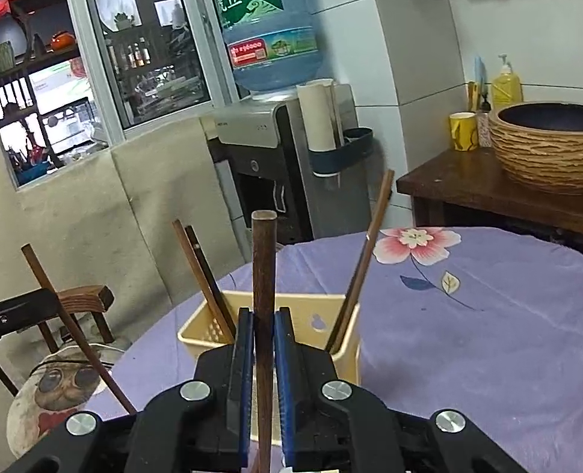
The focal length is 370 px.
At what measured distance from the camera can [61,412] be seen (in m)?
0.54

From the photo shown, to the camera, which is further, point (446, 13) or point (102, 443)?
point (446, 13)

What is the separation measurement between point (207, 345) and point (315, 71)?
2.966ft

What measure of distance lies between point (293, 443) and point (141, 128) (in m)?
1.13

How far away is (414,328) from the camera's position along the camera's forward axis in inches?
17.87

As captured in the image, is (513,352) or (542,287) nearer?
(513,352)

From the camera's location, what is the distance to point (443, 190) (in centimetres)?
83.7

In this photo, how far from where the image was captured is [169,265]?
1.16 m

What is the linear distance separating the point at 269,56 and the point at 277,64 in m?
0.03

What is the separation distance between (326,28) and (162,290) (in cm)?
96.4

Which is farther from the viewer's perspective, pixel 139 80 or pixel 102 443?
pixel 139 80

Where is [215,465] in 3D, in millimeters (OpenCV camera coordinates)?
(-15, 49, 66)

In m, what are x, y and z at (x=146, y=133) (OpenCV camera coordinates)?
(-0.437, -0.314, 1.032)

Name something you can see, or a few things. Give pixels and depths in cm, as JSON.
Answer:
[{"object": "soap bottle", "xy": [506, 86], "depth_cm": 90.9}, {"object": "woven-sided basin", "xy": [559, 154], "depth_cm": 58.2}, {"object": "yellow cup", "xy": [463, 130], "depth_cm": 99.8}, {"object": "dark wooden counter", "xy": [472, 184], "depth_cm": 80.3}]

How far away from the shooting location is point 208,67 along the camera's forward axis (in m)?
1.10

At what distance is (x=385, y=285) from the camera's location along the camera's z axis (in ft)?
1.80

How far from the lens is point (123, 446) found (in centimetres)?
6.4

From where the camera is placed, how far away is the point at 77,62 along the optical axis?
37.94 inches
